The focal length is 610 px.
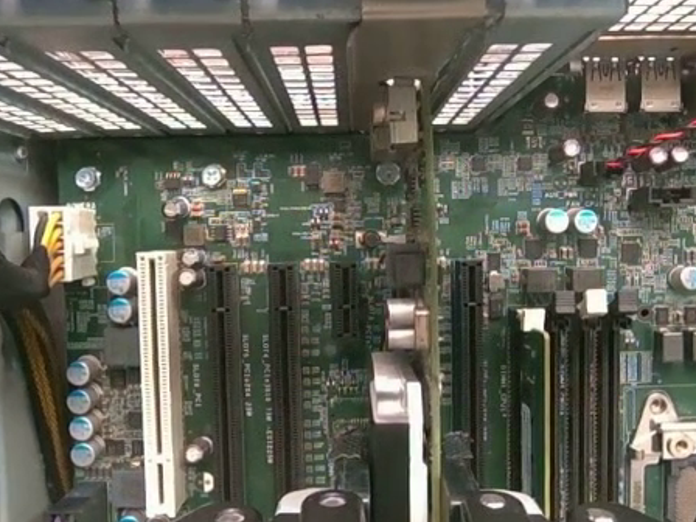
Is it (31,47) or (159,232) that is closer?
(31,47)

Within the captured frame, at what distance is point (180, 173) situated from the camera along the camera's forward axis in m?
0.21

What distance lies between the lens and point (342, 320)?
0.20 m

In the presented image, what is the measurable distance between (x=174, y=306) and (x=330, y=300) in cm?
5.1

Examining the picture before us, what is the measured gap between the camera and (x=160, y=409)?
0.652 ft

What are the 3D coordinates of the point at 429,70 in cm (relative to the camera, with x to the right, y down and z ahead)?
(1.7, -4.0, 12.7)

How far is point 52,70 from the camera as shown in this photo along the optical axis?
0.12 metres

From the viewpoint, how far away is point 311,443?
0.21 metres

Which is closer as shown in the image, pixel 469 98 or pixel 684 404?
pixel 469 98

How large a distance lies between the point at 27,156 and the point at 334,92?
0.370 feet

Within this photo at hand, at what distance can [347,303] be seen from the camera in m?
0.20

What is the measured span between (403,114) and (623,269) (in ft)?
0.37

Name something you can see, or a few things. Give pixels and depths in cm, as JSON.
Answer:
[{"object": "motherboard", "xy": [292, 218], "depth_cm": 20.7}]

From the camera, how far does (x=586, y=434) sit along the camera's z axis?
0.21m

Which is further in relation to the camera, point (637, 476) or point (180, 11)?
point (637, 476)

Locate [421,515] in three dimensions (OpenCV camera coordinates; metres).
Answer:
(0.016, 0.056, 0.134)

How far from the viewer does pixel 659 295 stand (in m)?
0.21

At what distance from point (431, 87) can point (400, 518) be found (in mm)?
97
